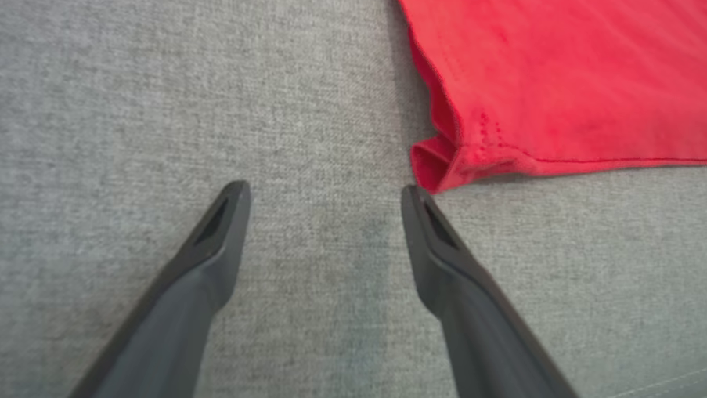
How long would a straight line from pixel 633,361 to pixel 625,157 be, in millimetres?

80 mm

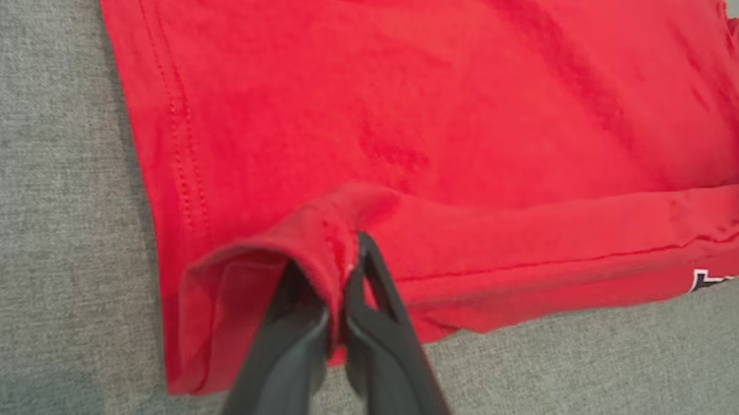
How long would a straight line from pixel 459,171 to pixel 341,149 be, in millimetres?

54 mm

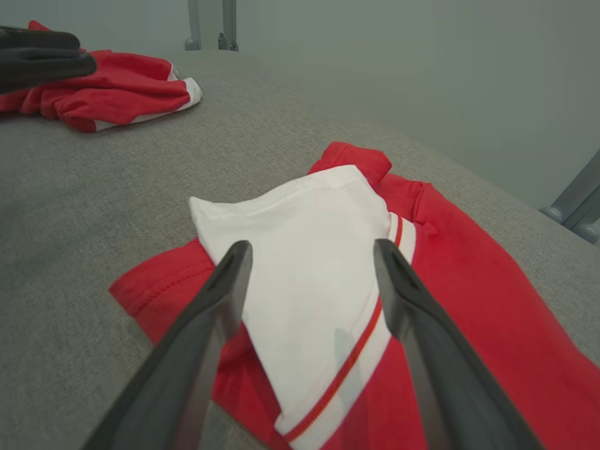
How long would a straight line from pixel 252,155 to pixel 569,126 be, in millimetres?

491 mm

